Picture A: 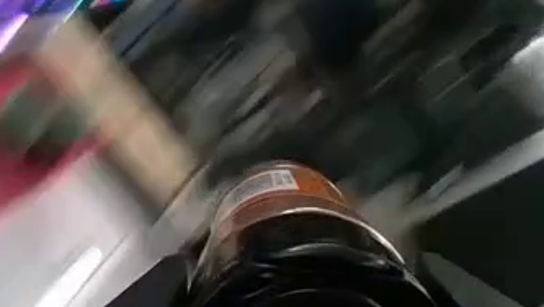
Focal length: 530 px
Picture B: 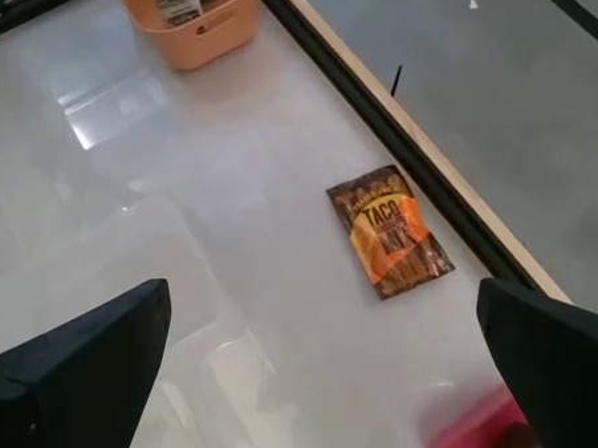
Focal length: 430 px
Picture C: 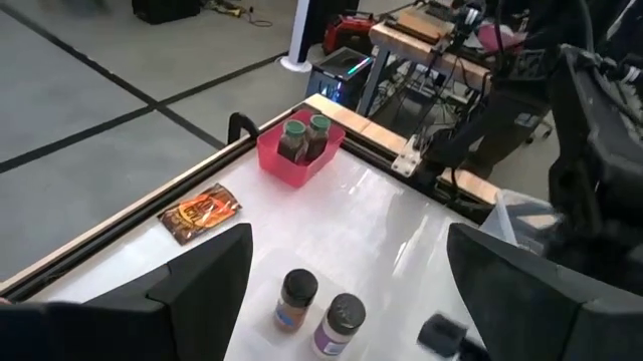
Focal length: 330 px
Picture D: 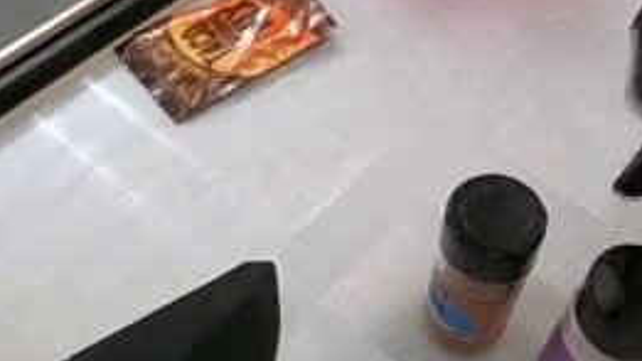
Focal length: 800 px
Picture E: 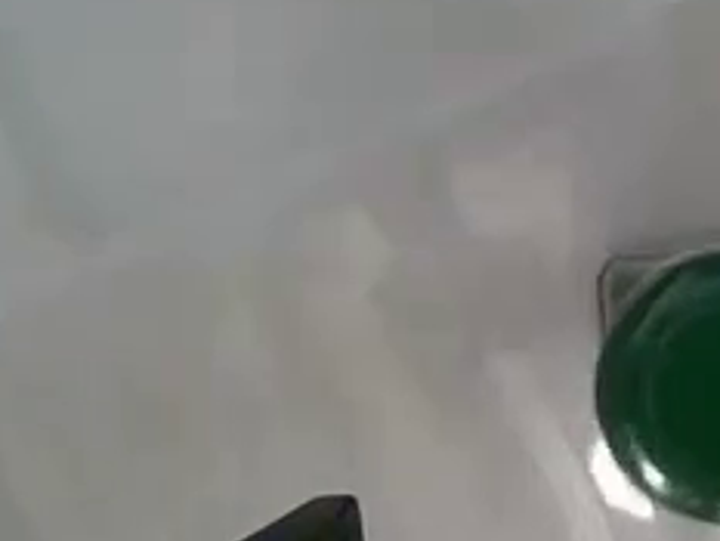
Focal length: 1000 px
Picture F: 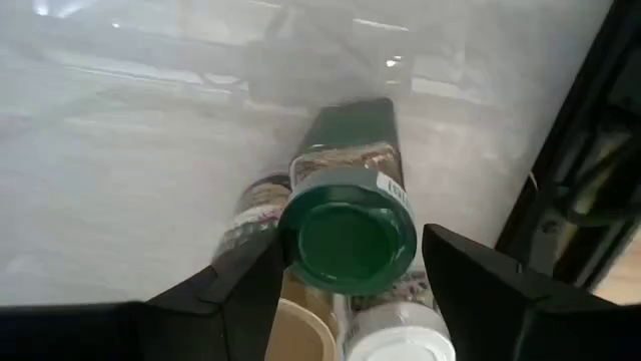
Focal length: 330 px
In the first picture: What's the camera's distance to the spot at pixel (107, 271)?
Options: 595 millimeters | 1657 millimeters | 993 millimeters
595 millimeters

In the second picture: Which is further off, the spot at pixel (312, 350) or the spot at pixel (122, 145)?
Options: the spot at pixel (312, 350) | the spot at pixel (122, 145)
the spot at pixel (122, 145)

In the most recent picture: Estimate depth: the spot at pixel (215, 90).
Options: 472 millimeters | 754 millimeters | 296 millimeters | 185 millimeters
185 millimeters

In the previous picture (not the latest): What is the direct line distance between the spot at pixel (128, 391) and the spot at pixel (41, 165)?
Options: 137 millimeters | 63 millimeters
63 millimeters

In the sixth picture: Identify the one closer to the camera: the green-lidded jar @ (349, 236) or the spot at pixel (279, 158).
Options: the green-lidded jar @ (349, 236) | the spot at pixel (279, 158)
the green-lidded jar @ (349, 236)

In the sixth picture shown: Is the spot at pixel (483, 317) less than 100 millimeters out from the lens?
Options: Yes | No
Yes

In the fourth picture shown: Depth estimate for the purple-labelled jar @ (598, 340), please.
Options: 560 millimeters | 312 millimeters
312 millimeters

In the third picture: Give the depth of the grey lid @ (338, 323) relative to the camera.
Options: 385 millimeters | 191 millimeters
385 millimeters

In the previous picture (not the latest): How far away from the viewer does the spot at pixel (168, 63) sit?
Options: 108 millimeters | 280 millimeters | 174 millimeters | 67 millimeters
280 millimeters

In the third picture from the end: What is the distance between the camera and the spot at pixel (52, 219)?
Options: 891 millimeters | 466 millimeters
466 millimeters

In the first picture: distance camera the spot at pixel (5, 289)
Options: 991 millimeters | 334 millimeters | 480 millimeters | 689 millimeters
480 millimeters

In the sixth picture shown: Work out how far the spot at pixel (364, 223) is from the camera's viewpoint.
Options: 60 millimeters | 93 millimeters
93 millimeters

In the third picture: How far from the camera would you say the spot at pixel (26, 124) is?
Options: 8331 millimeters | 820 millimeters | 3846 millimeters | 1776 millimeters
1776 millimeters

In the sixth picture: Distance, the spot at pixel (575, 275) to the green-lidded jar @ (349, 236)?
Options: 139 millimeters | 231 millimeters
231 millimeters

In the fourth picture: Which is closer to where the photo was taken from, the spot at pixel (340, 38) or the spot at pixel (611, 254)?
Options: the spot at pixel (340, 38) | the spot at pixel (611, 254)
the spot at pixel (611, 254)

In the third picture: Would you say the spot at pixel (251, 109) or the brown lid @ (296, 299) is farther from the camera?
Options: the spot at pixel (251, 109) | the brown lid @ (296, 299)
the spot at pixel (251, 109)

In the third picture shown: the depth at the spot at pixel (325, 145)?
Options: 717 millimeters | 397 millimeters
717 millimeters

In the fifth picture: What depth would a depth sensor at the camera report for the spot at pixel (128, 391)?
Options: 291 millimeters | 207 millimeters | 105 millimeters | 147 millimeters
291 millimeters

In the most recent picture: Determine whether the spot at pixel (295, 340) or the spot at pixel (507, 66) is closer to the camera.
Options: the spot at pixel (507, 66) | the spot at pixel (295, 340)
the spot at pixel (295, 340)

